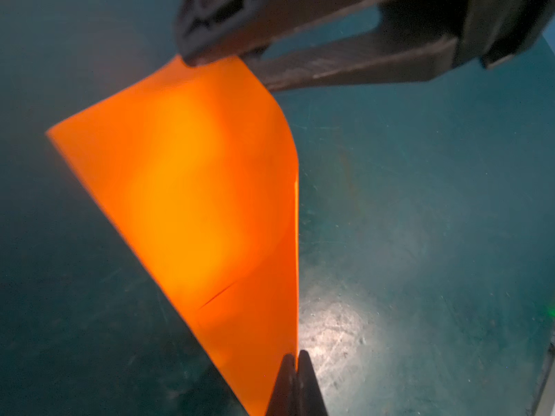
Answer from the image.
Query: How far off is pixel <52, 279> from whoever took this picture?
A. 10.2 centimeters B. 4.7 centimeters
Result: A. 10.2 centimeters
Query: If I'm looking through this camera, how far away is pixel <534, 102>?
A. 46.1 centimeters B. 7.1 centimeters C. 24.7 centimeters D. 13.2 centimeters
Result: C. 24.7 centimeters
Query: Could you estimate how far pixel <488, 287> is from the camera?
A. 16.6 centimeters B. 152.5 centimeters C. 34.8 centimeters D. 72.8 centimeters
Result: A. 16.6 centimeters
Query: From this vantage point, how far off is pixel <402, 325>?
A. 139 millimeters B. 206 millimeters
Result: A. 139 millimeters
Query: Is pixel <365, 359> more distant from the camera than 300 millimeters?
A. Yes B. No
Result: B. No
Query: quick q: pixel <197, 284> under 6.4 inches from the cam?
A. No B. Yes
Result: B. Yes
